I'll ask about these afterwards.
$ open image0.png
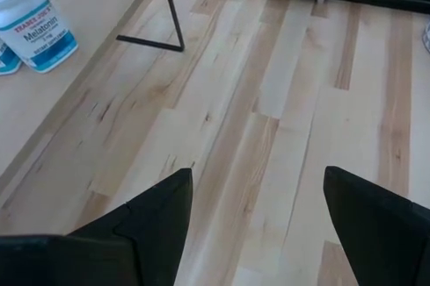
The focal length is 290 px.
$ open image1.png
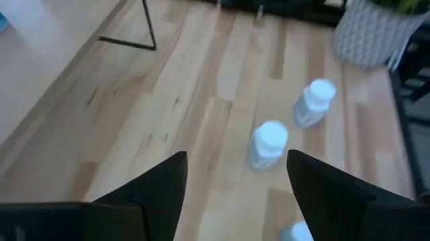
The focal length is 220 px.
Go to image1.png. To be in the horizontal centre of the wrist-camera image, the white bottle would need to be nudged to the left.
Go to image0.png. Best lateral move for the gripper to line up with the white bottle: left.
